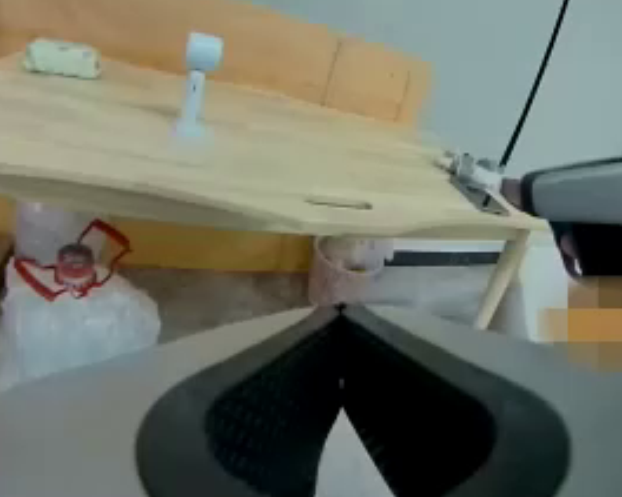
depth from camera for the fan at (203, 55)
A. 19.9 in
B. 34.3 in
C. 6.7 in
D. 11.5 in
A

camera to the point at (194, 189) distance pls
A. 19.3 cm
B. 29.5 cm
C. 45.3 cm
C

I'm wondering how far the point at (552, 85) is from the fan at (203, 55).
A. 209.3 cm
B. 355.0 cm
A

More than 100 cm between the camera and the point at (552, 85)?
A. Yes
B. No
A

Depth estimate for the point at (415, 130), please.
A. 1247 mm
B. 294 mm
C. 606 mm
A

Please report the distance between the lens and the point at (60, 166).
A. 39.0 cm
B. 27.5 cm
A

